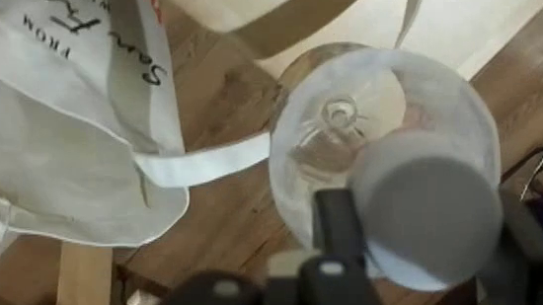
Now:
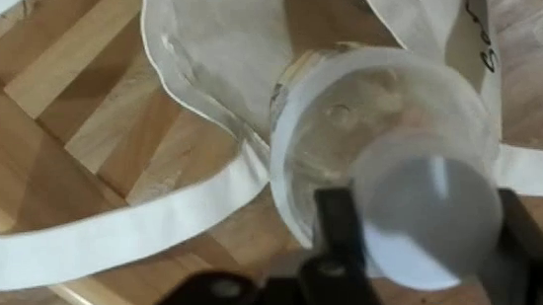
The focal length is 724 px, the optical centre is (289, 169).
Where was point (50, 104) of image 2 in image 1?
out of view
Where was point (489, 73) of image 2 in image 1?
[155, 88]
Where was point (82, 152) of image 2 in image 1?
out of view
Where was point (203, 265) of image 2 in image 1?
out of view
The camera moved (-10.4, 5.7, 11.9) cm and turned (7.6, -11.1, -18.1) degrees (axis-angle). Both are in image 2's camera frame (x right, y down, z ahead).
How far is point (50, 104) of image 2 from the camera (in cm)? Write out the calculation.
Same point in image 1: out of view, so can't triangulate
Depth by eye ≈ 42.2 cm
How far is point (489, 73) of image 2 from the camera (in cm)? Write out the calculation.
Same point in image 1: (155, 88)
Lens distortion: small
Without the rotation = (155, 88) rotated by (-7.6, 11.1, 18.1) degrees = (311, 169)
Parallax in x = 311 − 489 = -178 px
Pixels from centre = 311 − 289 = 22 px
Depth = (focal length × move right − pixels from centre × move ahead) ÷ parallax = (724 × (-10.4) − 22 × 11.9) ÷ (-178) = (-7529.6 − 261.8) ÷ (-178) = -7791.4 ÷ (-178) = 43.8 cm
